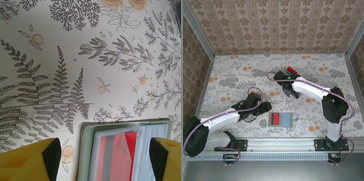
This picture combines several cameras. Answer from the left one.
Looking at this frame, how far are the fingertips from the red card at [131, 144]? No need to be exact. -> 9 centimeters
